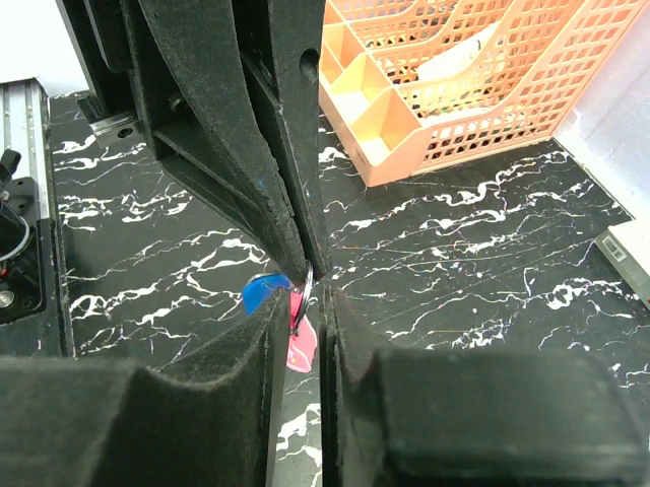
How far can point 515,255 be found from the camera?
1.628 feet

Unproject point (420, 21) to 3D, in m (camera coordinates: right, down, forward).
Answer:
(0.153, -0.363, 0.638)

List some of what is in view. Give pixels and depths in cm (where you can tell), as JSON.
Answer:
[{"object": "red-pink strap", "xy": [302, 351]}, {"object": "orange file rack", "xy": [458, 81], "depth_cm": 55.4}, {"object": "ring", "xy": [308, 285]}]

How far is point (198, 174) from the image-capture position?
6.36 inches

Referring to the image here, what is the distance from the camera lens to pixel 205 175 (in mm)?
162

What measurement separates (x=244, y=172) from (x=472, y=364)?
102 millimetres

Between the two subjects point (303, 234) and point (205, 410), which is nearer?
point (205, 410)

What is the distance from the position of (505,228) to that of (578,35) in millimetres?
233

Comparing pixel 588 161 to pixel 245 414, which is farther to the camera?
pixel 588 161

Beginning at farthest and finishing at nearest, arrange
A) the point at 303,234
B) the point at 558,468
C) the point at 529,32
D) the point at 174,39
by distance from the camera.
the point at 529,32 > the point at 303,234 > the point at 174,39 > the point at 558,468

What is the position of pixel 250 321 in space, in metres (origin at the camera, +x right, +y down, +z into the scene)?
(-0.020, 0.019, 0.105)

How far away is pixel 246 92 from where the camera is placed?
4.46 inches

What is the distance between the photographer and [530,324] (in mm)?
447

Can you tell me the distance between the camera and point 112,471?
0.03 meters

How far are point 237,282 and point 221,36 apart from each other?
0.37 meters

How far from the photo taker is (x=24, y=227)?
442mm

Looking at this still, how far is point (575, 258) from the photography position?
49.9 centimetres

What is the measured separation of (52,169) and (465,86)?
580 mm
